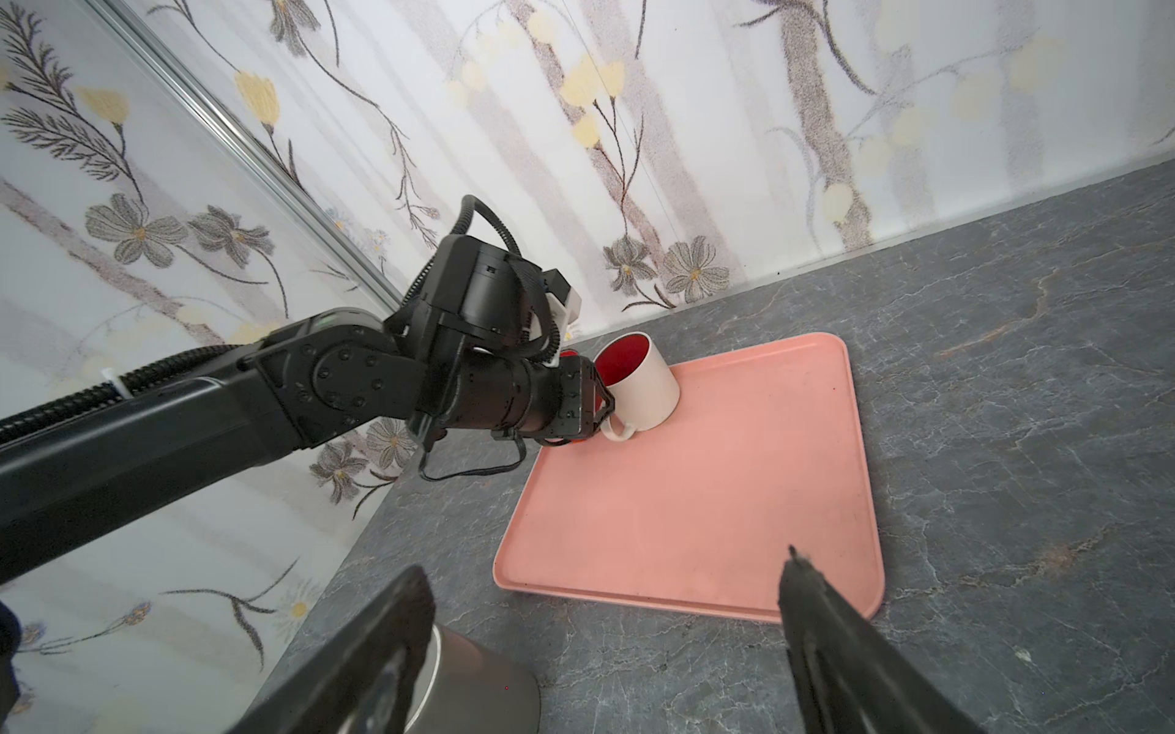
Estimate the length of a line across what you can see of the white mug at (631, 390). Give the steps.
Actual span ~ 11.0 cm
Edge pixels: (610, 342), (649, 428)
Span in the image = sqrt((649 - 610)**2 + (428 - 342)**2) = 94 px
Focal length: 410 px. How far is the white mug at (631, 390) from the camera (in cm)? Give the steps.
Distance from the camera = focal length * actual span / span in the image = 410 * 11.0 / 94 = 48.0 cm
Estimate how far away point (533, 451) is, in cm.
59.9
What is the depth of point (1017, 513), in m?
0.27
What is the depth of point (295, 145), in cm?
70.2
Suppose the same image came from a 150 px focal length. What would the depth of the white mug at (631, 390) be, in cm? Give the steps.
Distance from the camera = focal length * actual span / span in the image = 150 * 11.0 / 94 = 17.6 cm
